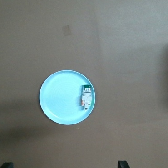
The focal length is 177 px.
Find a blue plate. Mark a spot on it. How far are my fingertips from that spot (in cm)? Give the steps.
Where the fingertips would meet: at (66, 165), depth ≈ 16.4 cm
Blue plate: at (60, 97), depth ≈ 59.8 cm
Forward = object depth − fingertip depth = 59.8 − 16.4 = 43.4 cm
Right of the fingertips ≈ -4.9 cm
Down from the fingertips ≈ -6.6 cm
Straight-line distance = √(forward² + right² + down²) = √(43.4² + (-4.9)² + (-6.6)²) = 44.2 cm
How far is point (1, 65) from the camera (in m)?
0.573
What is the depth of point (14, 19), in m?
0.543
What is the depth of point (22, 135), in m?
0.627
